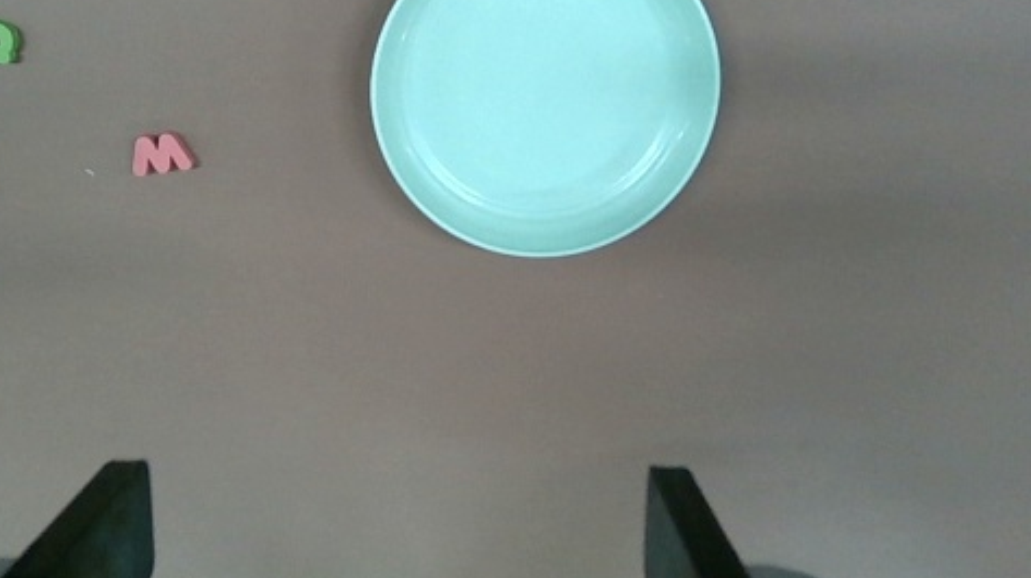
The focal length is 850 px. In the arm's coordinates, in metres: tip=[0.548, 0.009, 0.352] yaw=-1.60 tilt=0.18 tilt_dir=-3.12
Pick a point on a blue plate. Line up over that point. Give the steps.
Blue plate: at (547, 79)
Going straight down, the gripper lands at: (431, 106)
Offset right in the picture ≈ 0.068 m
Offset up in the picture ≈ 0.015 m
Picture right, in the arm's axes = (cos(yaw), sin(yaw)) = (cos(-1.60), sin(-1.60)) = (-0.029, -1.000)
Picture up, in the arm's axes = (-sin(yaw), cos(yaw)) = (1.000, -0.029)
Move = offset right * picture right + offset up * picture up = 0.068 * (-0.029, -1.000) + 0.015 * (1.000, -0.029) = (0.013, -0.068) m
New position = tip + move = (0.548, 0.009) + (0.013, -0.068) = (0.561, -0.059) m
Distance to move = sqrt(0.013^2 + (-0.068)^2) = 0.069 m
Lined up before moving (within 0.02 m)? 0.069 >= 0.02, so no
